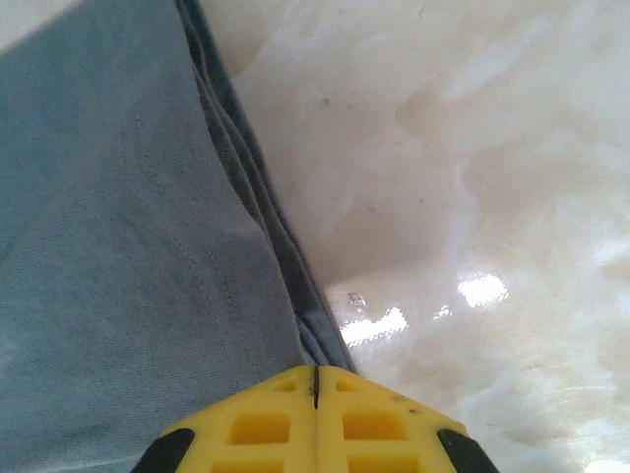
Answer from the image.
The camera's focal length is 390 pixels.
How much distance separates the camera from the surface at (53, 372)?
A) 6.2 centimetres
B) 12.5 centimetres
B) 12.5 centimetres

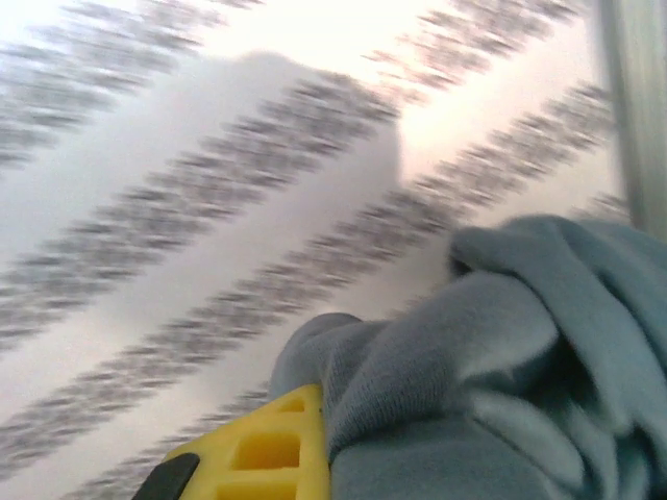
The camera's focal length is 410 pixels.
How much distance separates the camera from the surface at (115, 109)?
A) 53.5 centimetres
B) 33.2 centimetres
B) 33.2 centimetres

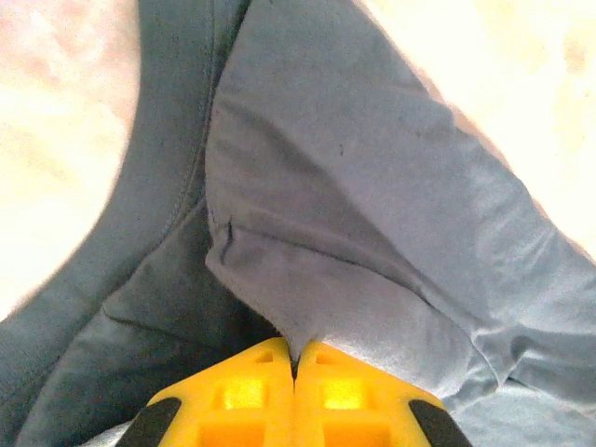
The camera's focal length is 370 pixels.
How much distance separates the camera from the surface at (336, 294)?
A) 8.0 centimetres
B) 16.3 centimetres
B) 16.3 centimetres

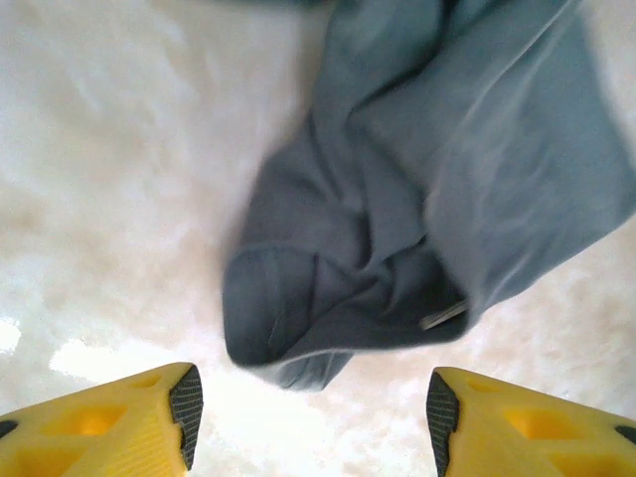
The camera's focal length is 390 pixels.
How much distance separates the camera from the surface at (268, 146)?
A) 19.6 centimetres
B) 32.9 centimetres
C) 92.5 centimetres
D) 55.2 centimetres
A) 19.6 centimetres

